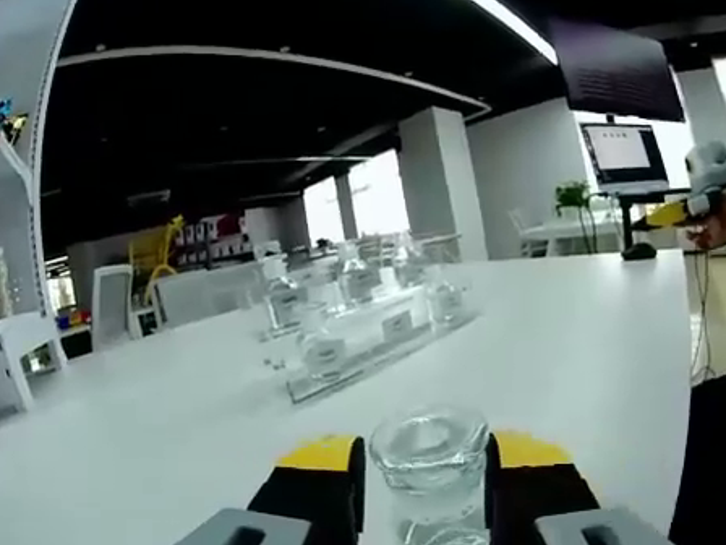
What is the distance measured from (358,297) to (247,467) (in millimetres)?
275

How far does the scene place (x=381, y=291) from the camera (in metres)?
0.488

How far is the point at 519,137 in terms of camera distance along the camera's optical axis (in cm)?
470.6

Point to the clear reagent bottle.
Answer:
(433,498)

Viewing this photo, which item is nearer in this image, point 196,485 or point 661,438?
point 661,438

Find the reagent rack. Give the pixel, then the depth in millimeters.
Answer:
(363, 336), 409 millimeters

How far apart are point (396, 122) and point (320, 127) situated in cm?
122.0

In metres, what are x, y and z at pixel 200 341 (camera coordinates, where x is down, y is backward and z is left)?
(0.164, -0.760, 0.403)

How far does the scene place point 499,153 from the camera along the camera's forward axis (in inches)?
197.14

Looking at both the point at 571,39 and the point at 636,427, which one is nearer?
the point at 636,427

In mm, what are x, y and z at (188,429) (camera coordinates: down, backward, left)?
(168, -316, 199)

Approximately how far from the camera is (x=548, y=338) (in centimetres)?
36.7

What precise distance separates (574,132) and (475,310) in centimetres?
493.9

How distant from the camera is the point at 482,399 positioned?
0.904 feet

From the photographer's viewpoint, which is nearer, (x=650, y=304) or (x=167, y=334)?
(x=650, y=304)

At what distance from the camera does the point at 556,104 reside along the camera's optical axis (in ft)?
13.457

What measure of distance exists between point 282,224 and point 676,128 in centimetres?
669.9

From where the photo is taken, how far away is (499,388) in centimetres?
28.5

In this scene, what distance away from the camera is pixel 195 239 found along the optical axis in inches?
247.54
